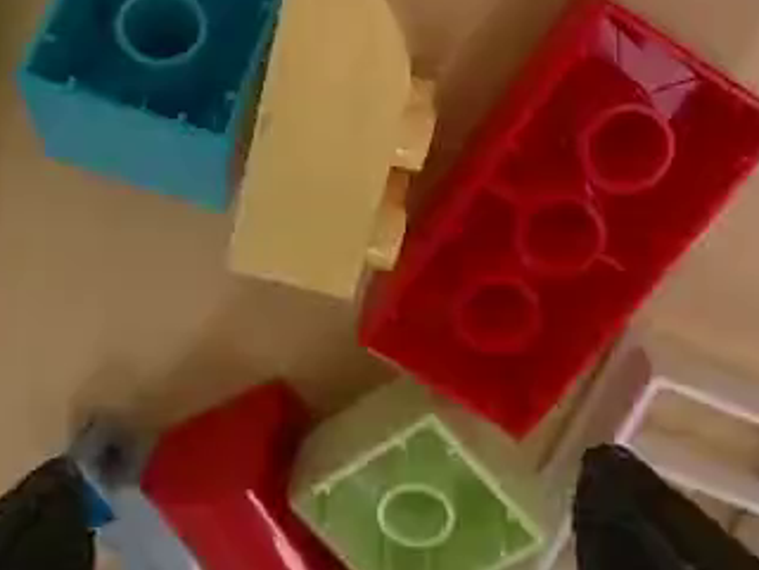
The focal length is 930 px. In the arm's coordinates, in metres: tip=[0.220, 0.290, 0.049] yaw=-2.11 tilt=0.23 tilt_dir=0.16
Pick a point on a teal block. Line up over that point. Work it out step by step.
Teal block: pixel (124, 141)
Going straight down, the gripper lands at: (385, 291)
Offset right in the picture ≈ -0.038 m
Offset up in the picture ≈ 0.024 m
Picture right, in the arm's axes = (cos(yaw), sin(yaw)) = (cos(-2.11), sin(-2.11)) = (-0.513, -0.858)
Picture up, in the arm's axes = (-sin(yaw), cos(yaw)) = (0.858, -0.513)
Move = offset right · picture right + offset up · picture up = -0.038 · (-0.513, -0.858) + 0.024 · (0.858, -0.513) = (0.040, 0.020) m
Target = tip + move = (0.220, 0.290) + (0.040, 0.020) = (0.260, 0.310) m
Distance to move = √(0.040² + 0.020²) = 0.045 m
Lined up before moving (within 0.02 m)? 0.045 ≥ 0.02, so no
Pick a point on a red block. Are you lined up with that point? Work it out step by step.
Red block: pixel (572, 214)
Going straight down, the gripper lands at: (385, 291)
Offset right in the picture ≈ 0.029 m
Offset up in the picture ≈ 0.012 m
Picture right, in the arm's axes = (cos(yaw), sin(yaw)) = (cos(-2.11), sin(-2.11)) = (-0.513, -0.858)
Picture up, in the arm's axes = (-sin(yaw), cos(yaw)) = (0.858, -0.513)
Move = offset right · picture right + offset up · picture up = 0.029 · (-0.513, -0.858) + 0.012 · (0.858, -0.513) = (-0.005, -0.031) m
Target = tip + move = (0.220, 0.290) + (-0.005, -0.031) = (0.215, 0.259) m
Distance to move = √((-0.005)² + (-0.031)²) = 0.031 m
Lined up (within 0.02 m)? 0.031 ≥ 0.02, so no
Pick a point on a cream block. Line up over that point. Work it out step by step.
Cream block: pixel (316, 134)
Going straight down, the gripper lands at: (385, 291)
Offset right in the picture ≈ -0.008 m
Offset up in the picture ≈ 0.028 m
Picture right, in the arm's axes = (cos(yaw), sin(yaw)) = (cos(-2.11), sin(-2.11)) = (-0.513, -0.858)
Picture up, in the arm's axes = (-sin(yaw), cos(yaw)) = (0.858, -0.513)
Move = offset right · picture right + offset up · picture up = -0.008 · (-0.513, -0.858) + 0.028 · (0.858, -0.513) = (0.028, -0.007) m
Target = tip + move = (0.220, 0.290) + (0.028, -0.007) = (0.248, 0.283) m
Distance to move = √(0.028² + (-0.007)²) = 0.029 m
Lined up before moving (within 0.02 m)? 0.029 ≥ 0.02, so no
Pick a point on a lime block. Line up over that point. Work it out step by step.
Lime block: pixel (418, 499)
Going straight down, the gripper lands at: (385, 291)
Offset right in the picture ≈ 0.006 m
Offset up in the picture ≈ -0.042 m
Picture right, in the arm's axes = (cos(yaw), sin(yaw)) = (cos(-2.11), sin(-2.11)) = (-0.513, -0.858)
Picture up, in the arm's axes = (-sin(yaw), cos(yaw)) = (0.858, -0.513)
Move = offset right · picture right + offset up · picture up = 0.006 · (-0.513, -0.858) + (-0.042) · (0.858, -0.513) = (-0.039, 0.016) m
Target = tip + move = (0.220, 0.290) + (-0.039, 0.016) = (0.181, 0.306) m
Distance to move = √((-0.039)² + 0.016²) = 0.042 m
Lined up before moving (within 0.02 m)? 0.042 ≥ 0.02, so no
